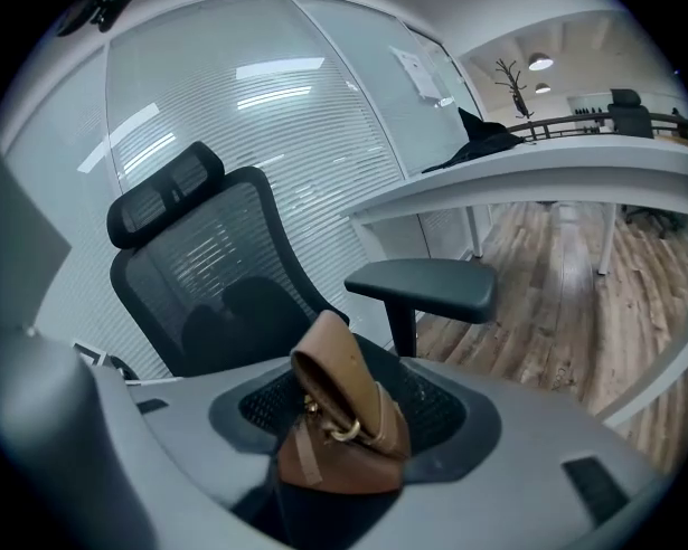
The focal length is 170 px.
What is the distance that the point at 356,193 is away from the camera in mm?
661

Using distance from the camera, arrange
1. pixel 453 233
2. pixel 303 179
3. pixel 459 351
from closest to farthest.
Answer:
pixel 303 179 → pixel 459 351 → pixel 453 233

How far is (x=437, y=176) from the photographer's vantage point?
0.843 feet

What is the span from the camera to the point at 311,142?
0.55m

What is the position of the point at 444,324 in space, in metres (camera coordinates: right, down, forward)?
(0.575, 0.287, 0.865)

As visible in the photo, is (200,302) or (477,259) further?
(477,259)

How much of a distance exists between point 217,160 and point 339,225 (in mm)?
454

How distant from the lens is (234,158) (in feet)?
1.47

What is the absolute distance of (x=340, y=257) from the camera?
668mm

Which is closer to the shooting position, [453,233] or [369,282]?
[369,282]

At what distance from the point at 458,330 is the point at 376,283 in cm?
82.7

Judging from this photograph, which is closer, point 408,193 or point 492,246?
point 408,193

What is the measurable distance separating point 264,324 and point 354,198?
1.862ft

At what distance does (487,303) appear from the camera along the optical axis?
0.12 meters

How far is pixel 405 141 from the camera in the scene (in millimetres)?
736

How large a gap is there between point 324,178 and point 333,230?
0.21 m

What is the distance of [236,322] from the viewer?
1.209ft

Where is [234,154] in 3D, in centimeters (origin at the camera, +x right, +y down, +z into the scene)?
(-37.4, -40.8, 44.4)

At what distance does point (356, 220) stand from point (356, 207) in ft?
0.25

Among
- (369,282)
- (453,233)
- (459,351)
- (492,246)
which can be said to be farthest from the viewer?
(492,246)

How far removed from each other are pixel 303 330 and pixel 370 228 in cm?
42.3

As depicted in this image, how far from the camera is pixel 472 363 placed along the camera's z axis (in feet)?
2.01

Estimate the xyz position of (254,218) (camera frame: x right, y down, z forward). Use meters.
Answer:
(-0.244, -0.154, 0.418)
